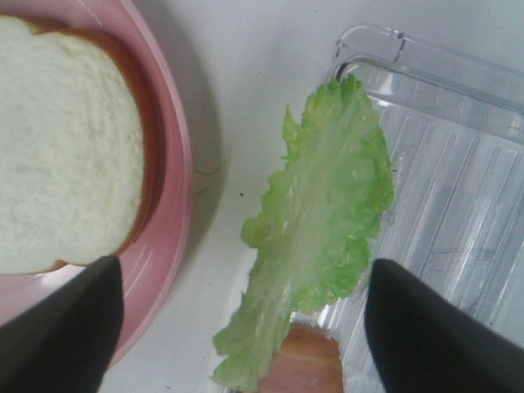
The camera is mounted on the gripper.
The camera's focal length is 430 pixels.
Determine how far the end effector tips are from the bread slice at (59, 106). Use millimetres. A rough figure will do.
approximately 100 millimeters
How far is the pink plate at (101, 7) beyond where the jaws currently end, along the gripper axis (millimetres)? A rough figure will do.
approximately 80 millimeters
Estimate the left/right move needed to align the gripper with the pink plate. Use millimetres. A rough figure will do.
left: 54 millimeters
